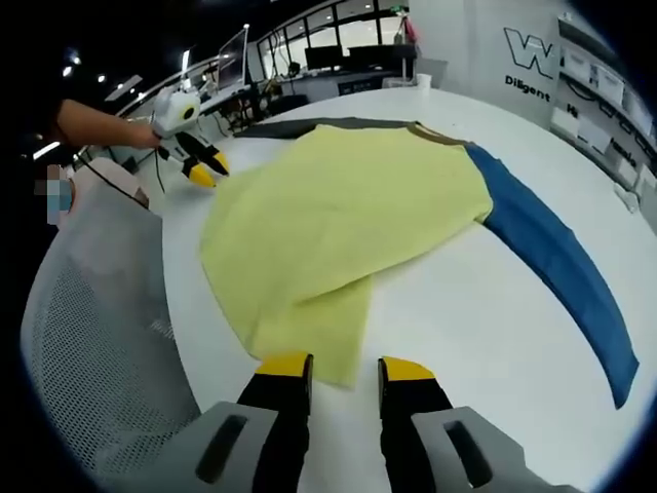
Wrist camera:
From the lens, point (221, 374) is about 12 cm away.
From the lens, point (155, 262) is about 22 cm away.
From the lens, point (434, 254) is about 17 cm away.
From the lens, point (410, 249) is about 17 cm away.
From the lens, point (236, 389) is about 12 cm away.
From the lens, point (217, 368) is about 13 cm away.
